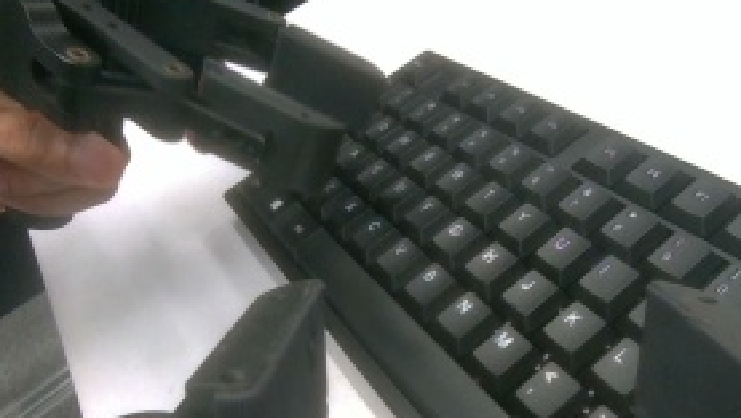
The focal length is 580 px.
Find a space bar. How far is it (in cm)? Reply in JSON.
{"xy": [461, 411], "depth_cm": 16.2}
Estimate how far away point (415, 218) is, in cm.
21.5
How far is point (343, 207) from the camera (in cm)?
23.5
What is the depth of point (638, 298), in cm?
17.0
